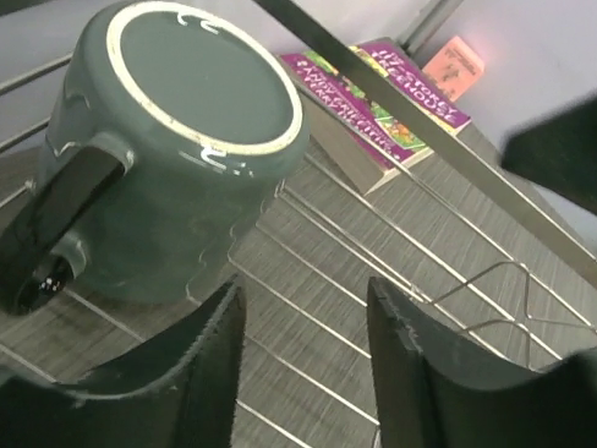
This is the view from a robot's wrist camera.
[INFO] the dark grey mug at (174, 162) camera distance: 13.9 centimeters
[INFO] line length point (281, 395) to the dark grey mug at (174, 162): 14.6 centimeters
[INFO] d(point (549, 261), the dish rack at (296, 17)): 39.3 centimeters
